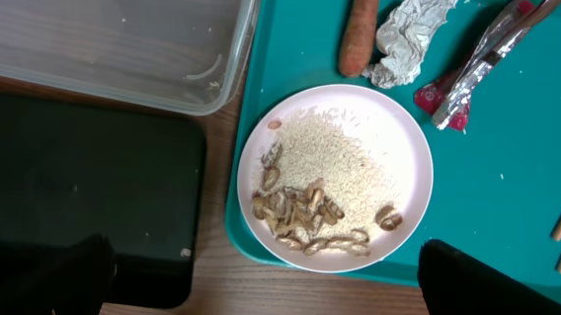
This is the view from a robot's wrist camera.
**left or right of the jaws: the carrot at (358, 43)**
right

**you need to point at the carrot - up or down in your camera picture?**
up

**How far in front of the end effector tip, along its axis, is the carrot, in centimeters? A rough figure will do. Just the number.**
21

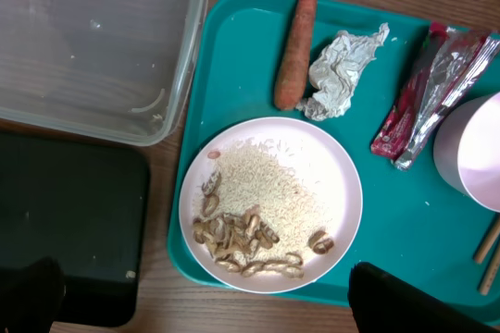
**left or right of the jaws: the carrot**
right

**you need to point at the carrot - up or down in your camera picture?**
up

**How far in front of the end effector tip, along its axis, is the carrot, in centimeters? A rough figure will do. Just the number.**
21

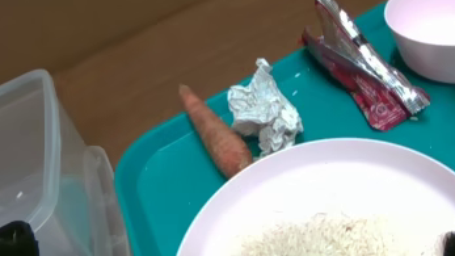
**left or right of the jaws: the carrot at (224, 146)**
left

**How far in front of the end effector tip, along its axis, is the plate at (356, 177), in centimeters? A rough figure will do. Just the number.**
16

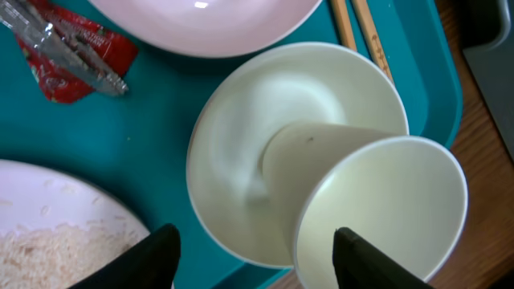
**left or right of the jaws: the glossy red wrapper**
left

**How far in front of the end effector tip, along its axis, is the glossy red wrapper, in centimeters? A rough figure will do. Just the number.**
6

